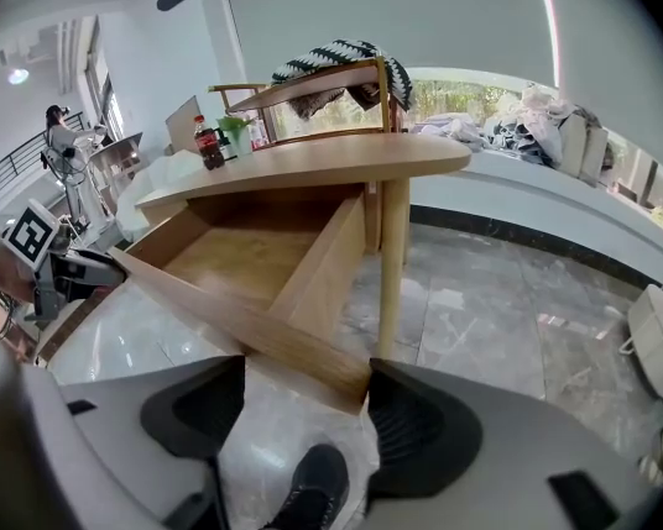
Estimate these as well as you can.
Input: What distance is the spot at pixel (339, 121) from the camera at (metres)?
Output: 1.07
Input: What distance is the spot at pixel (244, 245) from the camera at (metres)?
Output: 0.29
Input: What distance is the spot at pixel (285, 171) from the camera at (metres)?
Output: 0.19
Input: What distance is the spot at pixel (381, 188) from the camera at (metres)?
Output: 0.23
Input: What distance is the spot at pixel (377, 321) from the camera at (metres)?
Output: 0.55
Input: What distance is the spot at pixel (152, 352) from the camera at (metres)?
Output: 0.48
